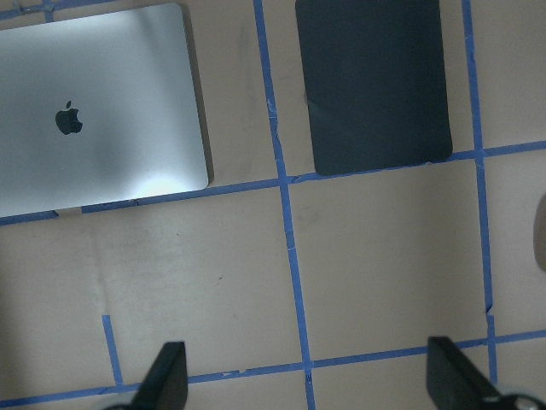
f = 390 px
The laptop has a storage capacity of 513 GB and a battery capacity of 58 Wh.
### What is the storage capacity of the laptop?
The laptop has a storage capacity of 513 GB.

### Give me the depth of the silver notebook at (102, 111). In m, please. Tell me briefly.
The silver notebook at (102, 111) lies at roughly 0.463 m from the camera.

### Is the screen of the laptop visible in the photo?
No

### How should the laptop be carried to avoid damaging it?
Level, with a secure grip

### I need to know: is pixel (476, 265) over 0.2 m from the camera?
yep

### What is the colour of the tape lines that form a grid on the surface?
Blue

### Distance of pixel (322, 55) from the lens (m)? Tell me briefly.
Seen from the camera, pixel (322, 55) lies at a depth of 0.459 m.

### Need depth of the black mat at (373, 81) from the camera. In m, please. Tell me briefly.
The black mat at (373, 81) appears at a camera distance of 0.462 m.

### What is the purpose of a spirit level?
A spirit level is used to check whether a surface is perfectly horizontal or vertical.

